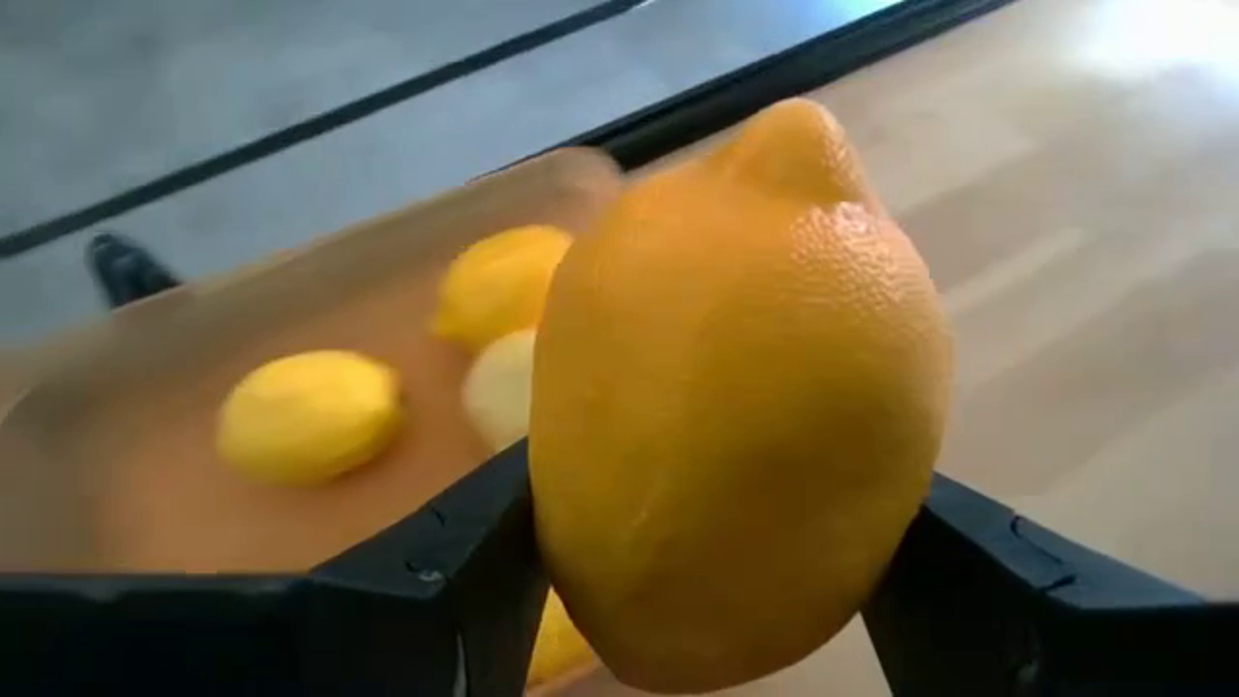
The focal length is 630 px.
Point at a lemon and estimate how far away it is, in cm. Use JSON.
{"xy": [312, 407], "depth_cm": 23.5}
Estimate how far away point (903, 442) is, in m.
0.068
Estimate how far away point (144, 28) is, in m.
1.749
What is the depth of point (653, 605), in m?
0.074
